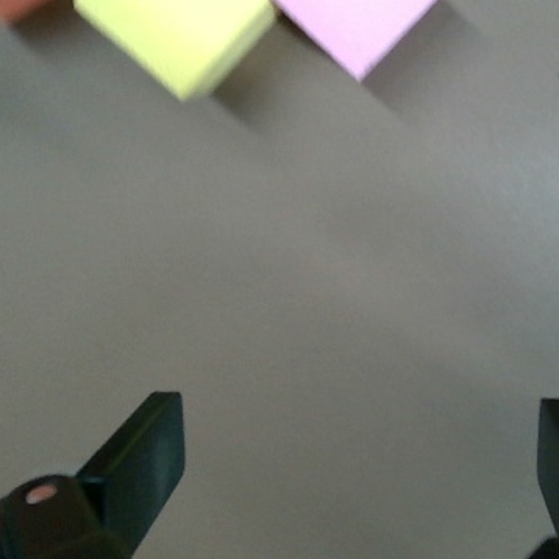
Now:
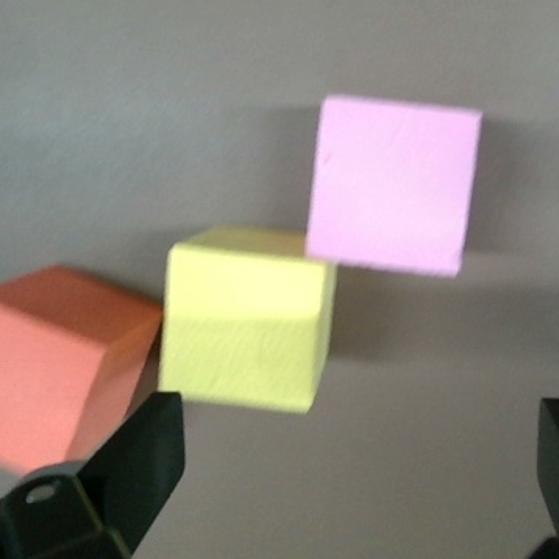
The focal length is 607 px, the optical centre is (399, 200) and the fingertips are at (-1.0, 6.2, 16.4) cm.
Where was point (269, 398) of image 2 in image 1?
[157, 68]
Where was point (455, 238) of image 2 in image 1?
[373, 53]
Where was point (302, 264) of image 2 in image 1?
out of view
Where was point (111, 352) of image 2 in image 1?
out of view
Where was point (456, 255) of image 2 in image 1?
[366, 68]
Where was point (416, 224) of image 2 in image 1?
[355, 22]
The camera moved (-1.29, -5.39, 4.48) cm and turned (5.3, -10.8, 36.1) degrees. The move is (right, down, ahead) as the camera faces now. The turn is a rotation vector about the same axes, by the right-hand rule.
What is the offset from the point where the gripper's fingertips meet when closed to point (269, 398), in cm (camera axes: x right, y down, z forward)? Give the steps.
Same point in image 1: (157, 68)
Lens distortion: small
Corrected for the turn = (157, 68) rotated by (-5.3, 10.8, -36.1) degrees = (264, 251)
Disparity in y = 251 - 398 = -147 px
Pixels from centre = 251 - 200 = 51 px
Depth = (focal length × move down - pixels from centre × move ahead) / disparity = (607 × (-5.39) - 51 × 4.48) / (-147) = (-3271.73 - 228.48) / (-147) = -3500.21 / (-147) = 23.8 cm
Right of the camera = (x - centre x) × depth / focal length = (269 - 399) × 23.8 / 607 = -5.1 cm
Down from the camera = (y - centre y) × depth / focal length = (398 - 200) × 23.8 / 607 = 7.8 cm
From the fingertips = (right, down, depth) - fingertips = (-5.1, 7.8, 23.8) - (-1.0, 6.2, 16.4) = (-4.1, 1.6, 7.4) cm
Between the fingers? no
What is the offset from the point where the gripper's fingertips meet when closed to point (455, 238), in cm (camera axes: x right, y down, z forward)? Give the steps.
Same point in image 1: (373, 53)
Lens distortion: small
Corrected for the turn = (373, 53) rotated by (-5.3, 10.8, -36.1) degrees = (417, 116)
Disparity in y = 116 - 238 = -122 px
Pixels from centre = 116 - 200 = -84 px
Depth = (focal length × move down - pixels from centre × move ahead) / disparity = (607 × (-5.39) - (-84) × 4.48) / (-122) = (-3271.73 - (-376.32)) / (-122) = -2895.41 / (-122) = 23.7 cm
Right of the camera = (x - centre x) × depth / focal length = (455 - 399) × 23.7 / 607 = 2.2 cm
Down from the camera = (y - centre y) × depth / focal length = (238 - 200) × 23.7 / 607 = 1.5 cm
From the fingertips = (right, down, depth) - fingertips = (2.2, 1.5, 23.7) - (-1.0, 6.2, 16.4) = (3.2, -4.7, 7.3) cm
Between the fingers? no
